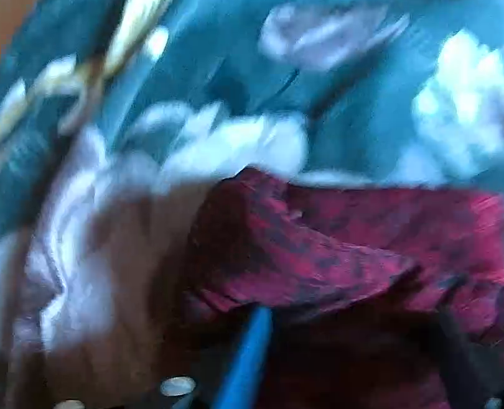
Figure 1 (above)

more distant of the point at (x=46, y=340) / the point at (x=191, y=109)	the point at (x=191, y=109)
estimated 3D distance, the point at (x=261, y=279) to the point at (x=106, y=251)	69 mm
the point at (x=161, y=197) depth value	161 mm
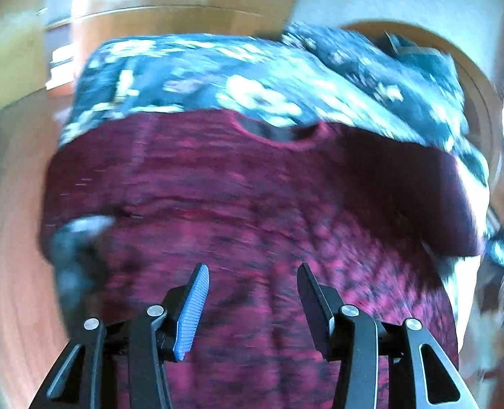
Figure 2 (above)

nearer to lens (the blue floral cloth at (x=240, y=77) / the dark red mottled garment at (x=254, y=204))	the dark red mottled garment
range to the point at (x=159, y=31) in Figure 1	208 mm
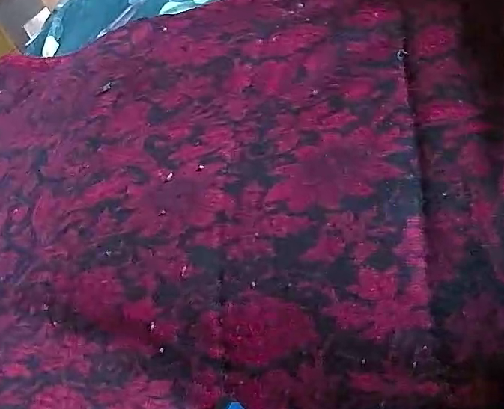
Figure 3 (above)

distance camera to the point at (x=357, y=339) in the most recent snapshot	102 mm
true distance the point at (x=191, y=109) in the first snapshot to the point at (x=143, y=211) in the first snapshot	64 mm
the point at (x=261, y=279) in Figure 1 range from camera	114 mm
